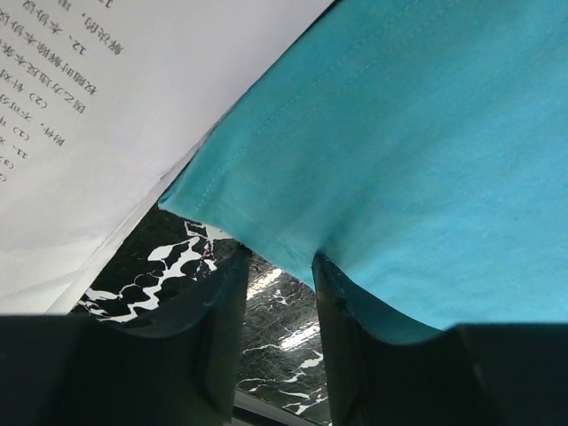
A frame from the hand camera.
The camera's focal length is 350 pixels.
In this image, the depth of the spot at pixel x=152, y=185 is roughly 11.9 cm.
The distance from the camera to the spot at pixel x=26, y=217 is 13.5 cm.
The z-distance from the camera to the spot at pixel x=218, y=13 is 8.7 cm.
